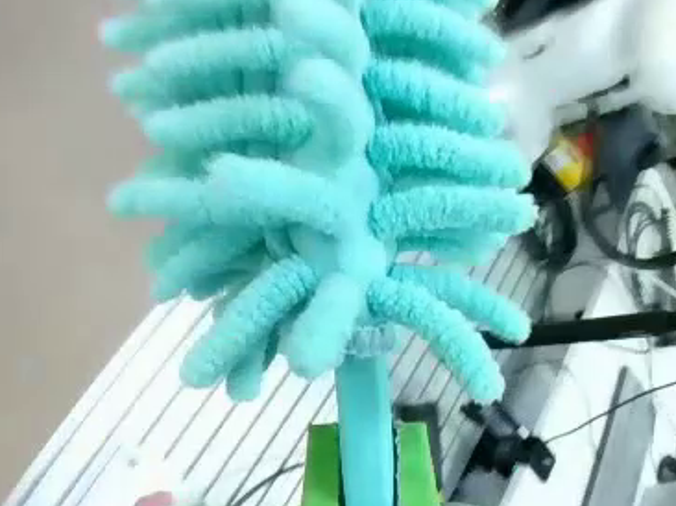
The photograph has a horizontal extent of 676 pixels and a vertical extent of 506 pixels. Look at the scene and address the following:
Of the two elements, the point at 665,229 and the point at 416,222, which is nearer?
the point at 416,222

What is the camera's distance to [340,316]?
0.321 feet

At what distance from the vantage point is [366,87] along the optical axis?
0.337 feet

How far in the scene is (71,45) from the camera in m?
0.478

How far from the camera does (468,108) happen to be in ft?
0.346

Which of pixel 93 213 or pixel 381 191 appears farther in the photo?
pixel 93 213

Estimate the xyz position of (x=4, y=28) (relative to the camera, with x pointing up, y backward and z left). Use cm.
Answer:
(17.2, -44.4, 25.1)

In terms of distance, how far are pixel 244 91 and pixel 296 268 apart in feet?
0.093

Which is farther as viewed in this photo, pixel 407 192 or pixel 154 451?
pixel 154 451

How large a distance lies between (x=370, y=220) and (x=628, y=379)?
1041 mm

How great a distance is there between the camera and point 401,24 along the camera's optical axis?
0.335ft

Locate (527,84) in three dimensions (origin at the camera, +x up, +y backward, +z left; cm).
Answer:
(23.5, -87.7, -25.6)

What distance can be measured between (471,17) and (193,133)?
0.052 meters

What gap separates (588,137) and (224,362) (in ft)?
3.422

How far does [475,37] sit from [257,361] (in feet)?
0.210

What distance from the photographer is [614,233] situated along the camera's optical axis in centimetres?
105.0

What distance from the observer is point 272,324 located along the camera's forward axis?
0.100m

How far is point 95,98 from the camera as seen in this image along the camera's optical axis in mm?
488

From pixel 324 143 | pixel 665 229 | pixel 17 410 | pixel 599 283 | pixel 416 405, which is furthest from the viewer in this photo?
pixel 665 229

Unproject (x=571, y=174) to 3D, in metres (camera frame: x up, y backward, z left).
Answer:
(0.131, -1.034, -0.375)

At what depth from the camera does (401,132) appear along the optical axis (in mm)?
102

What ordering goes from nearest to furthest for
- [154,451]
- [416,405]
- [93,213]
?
[93,213], [154,451], [416,405]

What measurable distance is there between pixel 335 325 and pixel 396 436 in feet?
0.150
